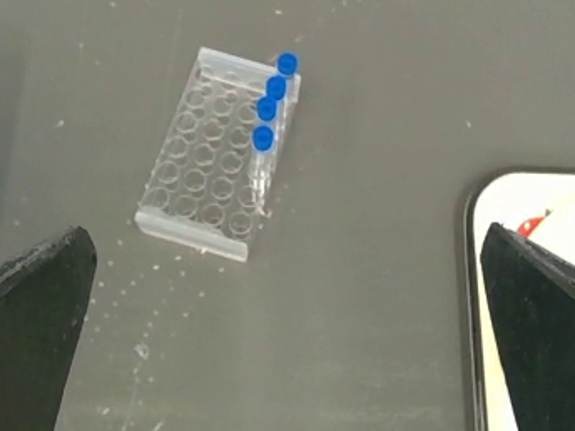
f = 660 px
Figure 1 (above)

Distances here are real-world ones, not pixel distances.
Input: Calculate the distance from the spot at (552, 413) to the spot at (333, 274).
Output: 14 inches
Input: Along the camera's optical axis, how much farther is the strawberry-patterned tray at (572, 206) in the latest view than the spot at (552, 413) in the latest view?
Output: 14 inches
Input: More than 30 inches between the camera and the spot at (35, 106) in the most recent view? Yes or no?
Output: no
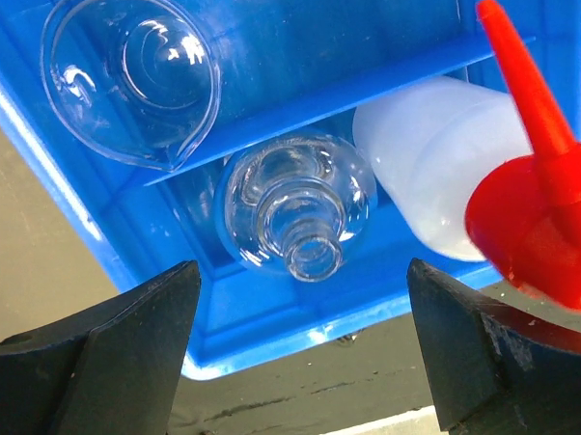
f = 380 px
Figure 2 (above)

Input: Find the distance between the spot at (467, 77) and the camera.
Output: 8 inches
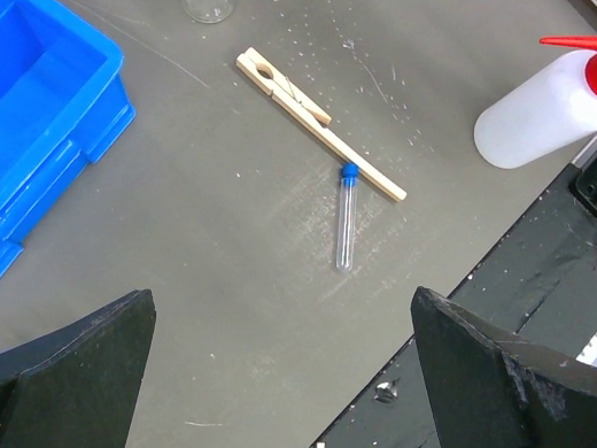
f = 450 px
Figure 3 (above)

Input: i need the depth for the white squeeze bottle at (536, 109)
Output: 13 inches
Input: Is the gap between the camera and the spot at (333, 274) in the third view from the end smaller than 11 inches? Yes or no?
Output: no
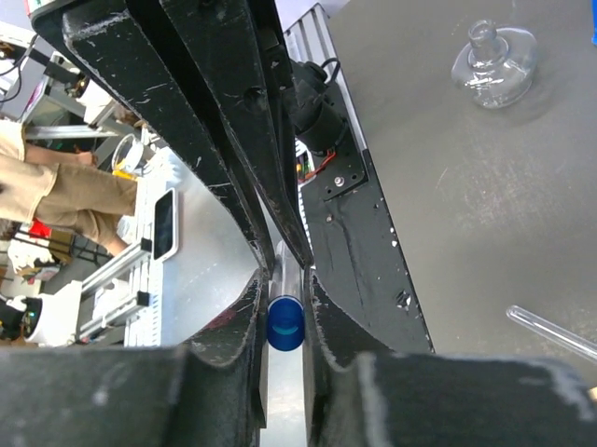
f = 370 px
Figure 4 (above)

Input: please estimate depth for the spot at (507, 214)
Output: 14 inches
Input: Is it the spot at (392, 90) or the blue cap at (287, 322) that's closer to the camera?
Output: the blue cap at (287, 322)
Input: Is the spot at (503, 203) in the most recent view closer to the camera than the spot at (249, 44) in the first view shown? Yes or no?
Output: yes
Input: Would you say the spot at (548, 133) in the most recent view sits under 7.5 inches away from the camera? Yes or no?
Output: no
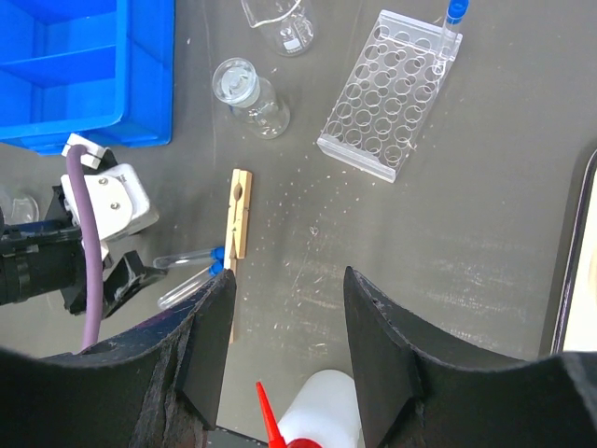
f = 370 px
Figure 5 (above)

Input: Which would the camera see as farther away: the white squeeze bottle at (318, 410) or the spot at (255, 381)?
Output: the spot at (255, 381)
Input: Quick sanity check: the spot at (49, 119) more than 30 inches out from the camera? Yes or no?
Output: no
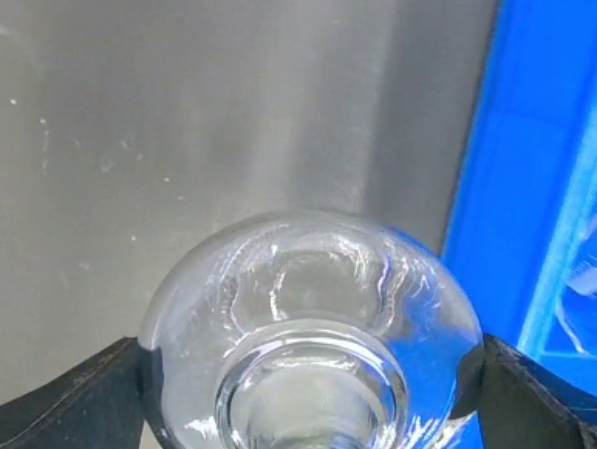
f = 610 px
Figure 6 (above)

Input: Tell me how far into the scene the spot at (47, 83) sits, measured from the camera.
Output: 9 inches
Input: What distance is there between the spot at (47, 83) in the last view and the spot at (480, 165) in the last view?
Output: 7 inches
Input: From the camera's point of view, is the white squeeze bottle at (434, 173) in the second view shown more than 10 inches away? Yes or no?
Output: no
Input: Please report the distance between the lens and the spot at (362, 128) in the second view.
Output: 7 inches
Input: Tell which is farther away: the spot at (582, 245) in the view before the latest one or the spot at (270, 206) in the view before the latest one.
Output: the spot at (270, 206) in the view before the latest one
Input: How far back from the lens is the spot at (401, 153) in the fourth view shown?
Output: 18 inches
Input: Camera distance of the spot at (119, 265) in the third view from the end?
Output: 31 inches
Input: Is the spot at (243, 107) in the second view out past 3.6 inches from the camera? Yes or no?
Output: yes
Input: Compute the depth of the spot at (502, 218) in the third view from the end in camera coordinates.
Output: 14 inches
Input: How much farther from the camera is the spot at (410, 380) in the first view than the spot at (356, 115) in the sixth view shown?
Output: 8 inches
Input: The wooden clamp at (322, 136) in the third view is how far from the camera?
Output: 15 inches
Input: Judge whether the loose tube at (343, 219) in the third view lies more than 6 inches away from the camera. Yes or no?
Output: yes
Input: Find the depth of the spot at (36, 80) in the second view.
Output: 5 inches
